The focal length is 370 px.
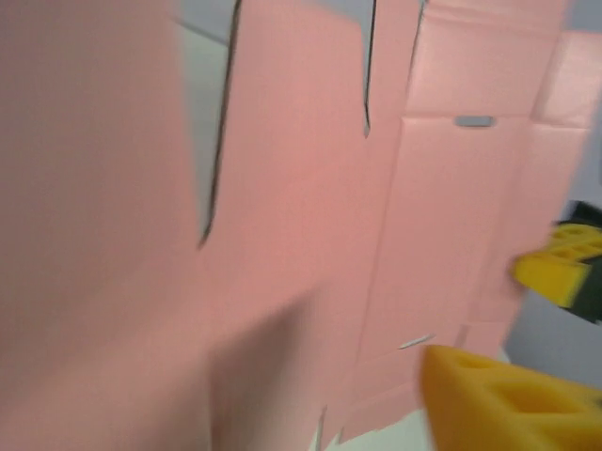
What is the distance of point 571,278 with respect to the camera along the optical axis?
0.771 feet

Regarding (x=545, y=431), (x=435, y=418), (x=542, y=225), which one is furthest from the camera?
(x=542, y=225)

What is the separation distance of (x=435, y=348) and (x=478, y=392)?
0.065 ft

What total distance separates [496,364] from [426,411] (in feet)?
0.074

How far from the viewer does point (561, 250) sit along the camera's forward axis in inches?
9.56

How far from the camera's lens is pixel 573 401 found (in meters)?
0.064

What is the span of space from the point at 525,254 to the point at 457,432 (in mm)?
213

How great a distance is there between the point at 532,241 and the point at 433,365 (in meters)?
0.203

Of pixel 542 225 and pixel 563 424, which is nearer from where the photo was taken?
pixel 563 424

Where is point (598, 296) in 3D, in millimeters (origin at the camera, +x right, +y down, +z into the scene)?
(203, 48, 246)

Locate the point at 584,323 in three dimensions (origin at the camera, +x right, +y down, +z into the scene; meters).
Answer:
(0.495, 0.169, 0.629)

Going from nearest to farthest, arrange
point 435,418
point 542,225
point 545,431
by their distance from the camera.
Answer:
point 545,431 < point 435,418 < point 542,225

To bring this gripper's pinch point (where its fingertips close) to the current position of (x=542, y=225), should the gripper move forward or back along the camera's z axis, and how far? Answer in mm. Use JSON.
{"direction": "forward", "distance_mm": 146}

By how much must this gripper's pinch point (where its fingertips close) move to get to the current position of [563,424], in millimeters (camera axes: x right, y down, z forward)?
(41, -3, -35)

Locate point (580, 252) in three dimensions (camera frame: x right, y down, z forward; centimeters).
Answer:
(18.5, 1.8, 23.9)

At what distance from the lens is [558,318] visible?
653 millimetres

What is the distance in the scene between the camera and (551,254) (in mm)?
242

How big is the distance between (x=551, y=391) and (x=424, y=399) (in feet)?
0.100

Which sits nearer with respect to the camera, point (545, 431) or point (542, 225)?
point (545, 431)

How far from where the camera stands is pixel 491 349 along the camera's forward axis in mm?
284

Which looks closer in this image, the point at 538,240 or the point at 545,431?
the point at 545,431

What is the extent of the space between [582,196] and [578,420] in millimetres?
734

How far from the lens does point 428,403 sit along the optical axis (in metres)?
0.089

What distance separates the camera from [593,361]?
62.0 centimetres

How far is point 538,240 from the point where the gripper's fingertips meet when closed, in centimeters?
22.1

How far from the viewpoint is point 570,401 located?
0.211ft
